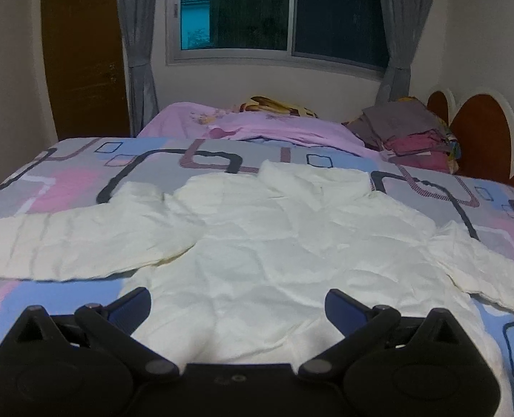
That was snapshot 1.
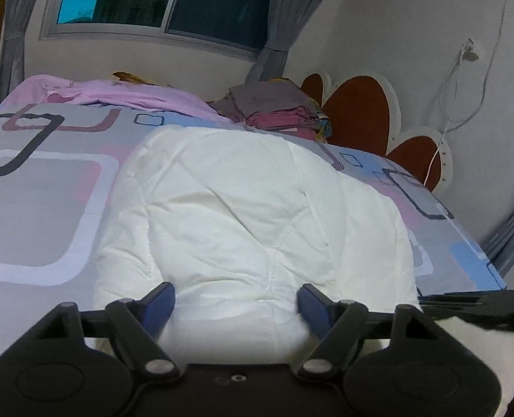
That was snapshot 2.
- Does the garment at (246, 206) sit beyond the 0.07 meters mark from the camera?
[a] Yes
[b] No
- a
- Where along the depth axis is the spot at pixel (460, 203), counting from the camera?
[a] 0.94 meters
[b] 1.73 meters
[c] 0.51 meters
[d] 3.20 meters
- a
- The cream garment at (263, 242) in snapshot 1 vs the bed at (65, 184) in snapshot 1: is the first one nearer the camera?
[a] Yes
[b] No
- a
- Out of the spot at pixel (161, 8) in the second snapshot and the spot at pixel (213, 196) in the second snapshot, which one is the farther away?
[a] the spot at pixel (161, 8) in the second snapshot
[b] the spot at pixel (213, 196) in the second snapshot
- a
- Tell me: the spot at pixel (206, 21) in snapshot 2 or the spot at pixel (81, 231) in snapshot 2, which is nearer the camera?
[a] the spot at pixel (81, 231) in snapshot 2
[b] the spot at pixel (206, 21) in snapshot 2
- a
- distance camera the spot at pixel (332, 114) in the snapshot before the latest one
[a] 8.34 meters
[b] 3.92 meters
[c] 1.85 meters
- c
